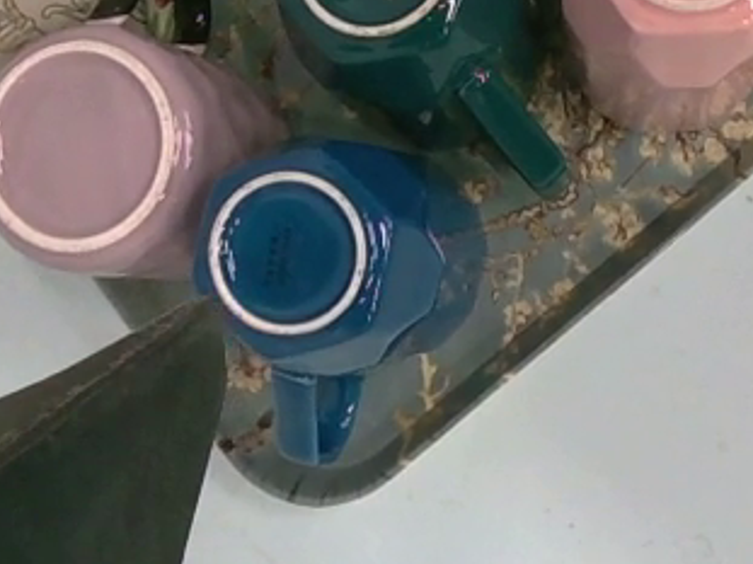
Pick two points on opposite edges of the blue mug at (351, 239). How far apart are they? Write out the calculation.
Physical span: about 8.0 cm
Edge pixels: (252, 347), (423, 162)
Span in the image = sqrt((423 - 252)^2 + (347 - 162)^2) = 252 px
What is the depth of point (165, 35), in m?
0.367
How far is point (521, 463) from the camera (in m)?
0.372
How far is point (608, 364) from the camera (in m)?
0.371
